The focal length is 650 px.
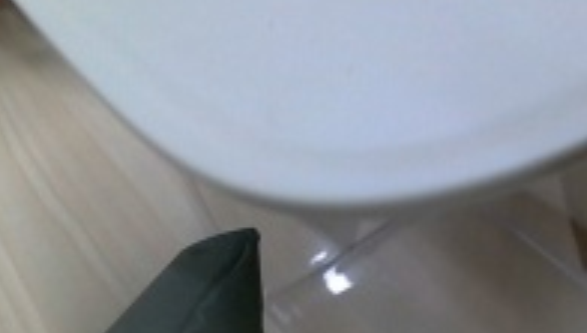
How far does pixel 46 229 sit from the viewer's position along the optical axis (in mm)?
244

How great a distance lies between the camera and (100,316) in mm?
210

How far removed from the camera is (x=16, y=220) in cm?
25.2

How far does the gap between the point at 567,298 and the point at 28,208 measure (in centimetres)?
19.1

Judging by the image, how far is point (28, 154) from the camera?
0.912 feet

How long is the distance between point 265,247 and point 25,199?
9.9 cm

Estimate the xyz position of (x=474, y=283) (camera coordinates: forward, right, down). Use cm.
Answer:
(18.5, 5.4, 3.4)

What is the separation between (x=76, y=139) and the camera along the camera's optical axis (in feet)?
0.911

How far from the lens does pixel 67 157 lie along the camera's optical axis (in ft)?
0.891

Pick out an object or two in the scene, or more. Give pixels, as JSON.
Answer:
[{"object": "white lid", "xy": [405, 7]}]

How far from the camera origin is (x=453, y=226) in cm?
20.2

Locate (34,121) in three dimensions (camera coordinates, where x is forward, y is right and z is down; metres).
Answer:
(0.293, -0.104, -0.017)

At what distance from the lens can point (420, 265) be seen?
0.194 m
